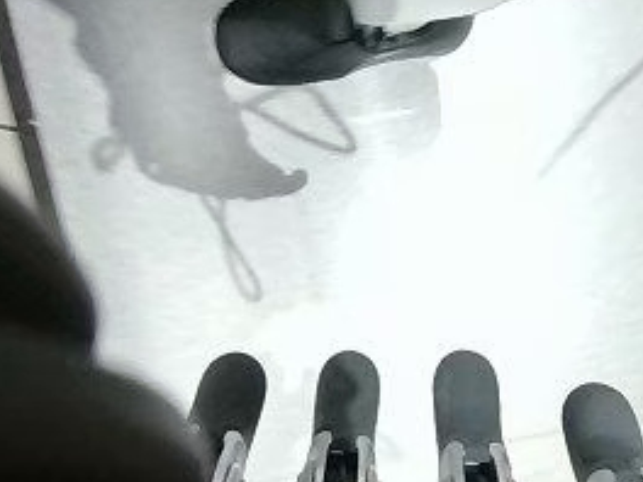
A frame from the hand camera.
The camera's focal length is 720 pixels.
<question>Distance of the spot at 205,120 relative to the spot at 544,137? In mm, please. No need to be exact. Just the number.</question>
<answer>245</answer>
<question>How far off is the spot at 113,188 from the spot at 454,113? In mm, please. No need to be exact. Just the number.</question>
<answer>255</answer>
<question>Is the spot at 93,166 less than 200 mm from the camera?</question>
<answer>no</answer>
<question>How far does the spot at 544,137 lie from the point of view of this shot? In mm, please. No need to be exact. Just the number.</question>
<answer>540</answer>
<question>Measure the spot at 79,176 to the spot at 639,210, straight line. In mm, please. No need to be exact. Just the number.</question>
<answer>412</answer>
